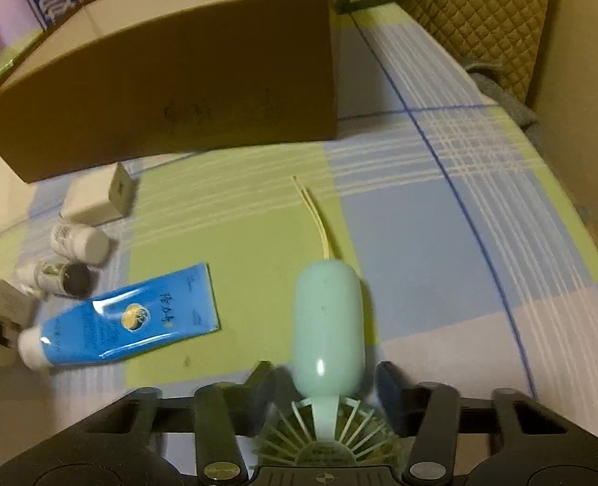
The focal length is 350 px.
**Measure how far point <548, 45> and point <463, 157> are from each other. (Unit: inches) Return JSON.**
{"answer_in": 28.0}

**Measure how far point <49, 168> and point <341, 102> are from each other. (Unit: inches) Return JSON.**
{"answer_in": 11.3}

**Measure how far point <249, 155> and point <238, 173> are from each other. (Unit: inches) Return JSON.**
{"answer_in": 0.7}

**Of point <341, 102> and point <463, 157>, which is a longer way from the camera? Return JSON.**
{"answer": "point <341, 102>"}

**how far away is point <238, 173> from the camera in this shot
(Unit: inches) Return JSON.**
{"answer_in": 9.8}

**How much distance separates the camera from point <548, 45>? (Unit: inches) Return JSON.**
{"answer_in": 22.6}

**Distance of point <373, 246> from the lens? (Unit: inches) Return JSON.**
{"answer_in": 7.9}

